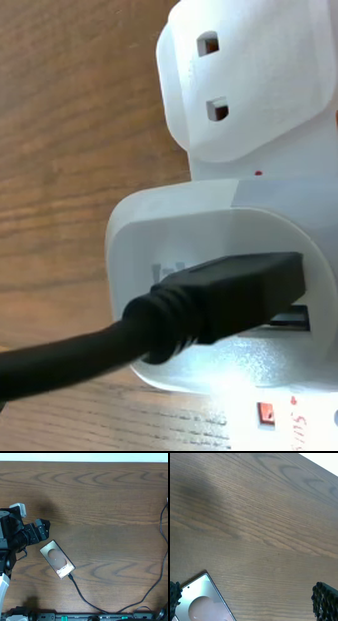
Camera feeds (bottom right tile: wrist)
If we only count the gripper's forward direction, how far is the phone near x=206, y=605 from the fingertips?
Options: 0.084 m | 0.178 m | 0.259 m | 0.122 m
0.122 m
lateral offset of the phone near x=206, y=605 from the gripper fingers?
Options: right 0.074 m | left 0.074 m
left 0.074 m
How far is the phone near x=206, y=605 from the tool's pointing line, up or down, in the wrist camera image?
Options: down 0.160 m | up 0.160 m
down 0.160 m
